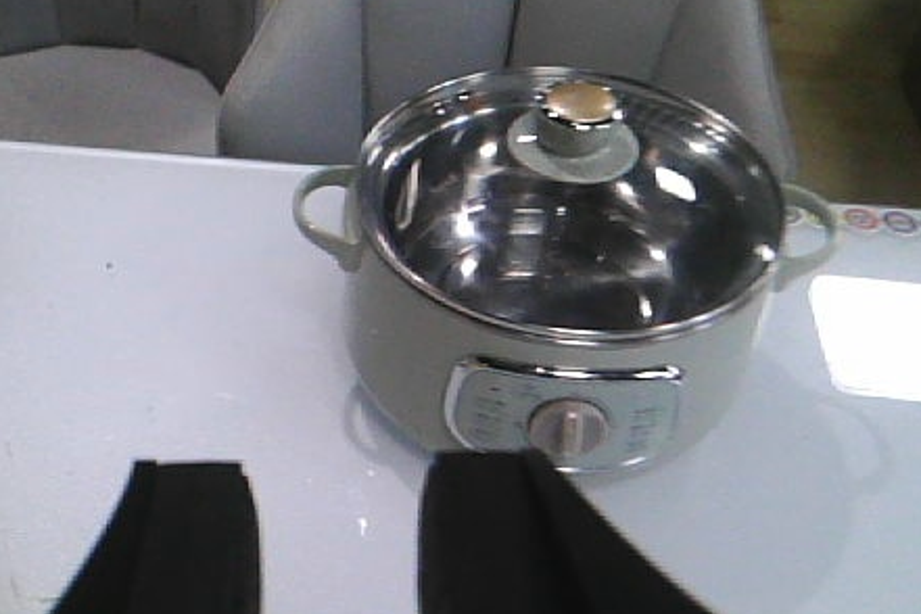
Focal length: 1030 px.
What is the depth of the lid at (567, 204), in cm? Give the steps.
Physical span: about 22.8 cm
Edges: (361, 168), (778, 242)
Span in the image = sqrt((778 - 361)^2 + (242 - 168)^2) = 424 px
Depth = focal length * physical span / span in the image = 1030 * 22.8 / 424 = 55.4 cm
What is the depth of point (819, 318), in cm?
70.3
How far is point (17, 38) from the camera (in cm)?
150.8
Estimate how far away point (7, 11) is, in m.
1.472
